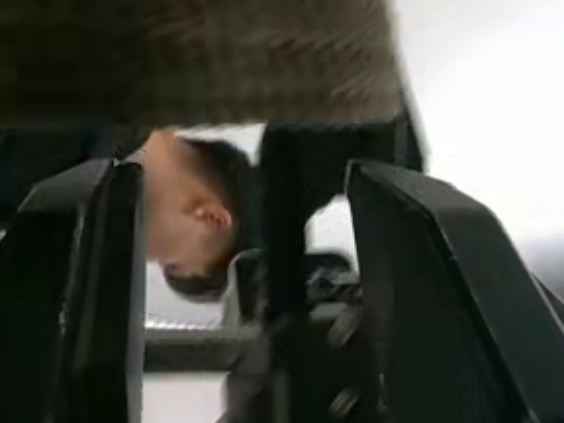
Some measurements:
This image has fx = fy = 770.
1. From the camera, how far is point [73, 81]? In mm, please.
~72 mm
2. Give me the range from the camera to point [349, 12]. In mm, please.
~97 mm
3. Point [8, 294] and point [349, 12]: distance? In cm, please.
~5.6 cm
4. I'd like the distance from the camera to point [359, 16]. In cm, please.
~9.9 cm
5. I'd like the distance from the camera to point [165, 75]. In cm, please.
~7.8 cm
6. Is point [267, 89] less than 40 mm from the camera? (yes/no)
No
